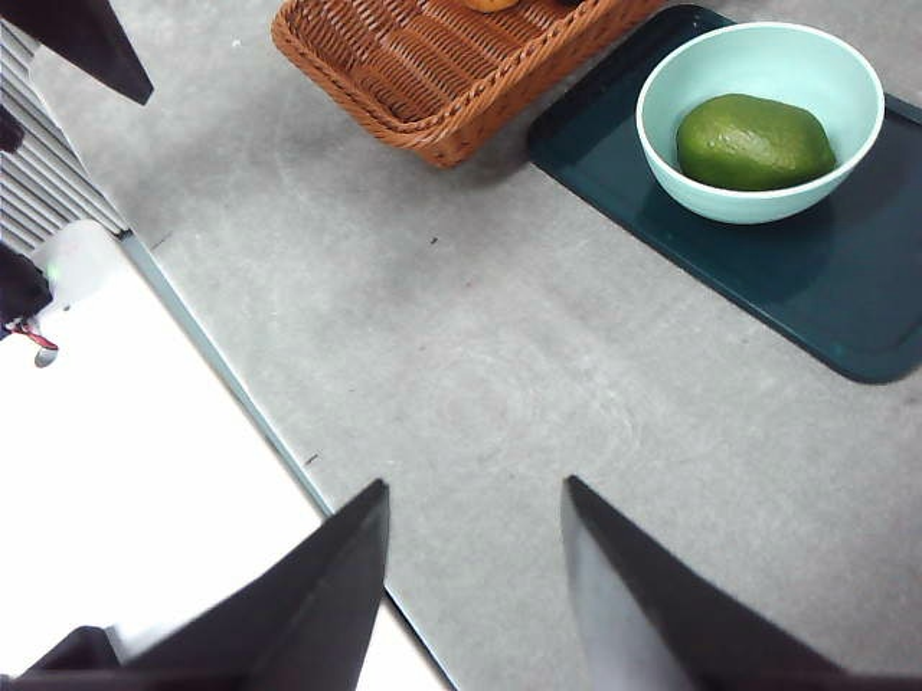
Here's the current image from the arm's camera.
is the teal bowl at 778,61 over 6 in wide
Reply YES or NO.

NO

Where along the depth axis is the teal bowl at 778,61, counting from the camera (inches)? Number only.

14.5

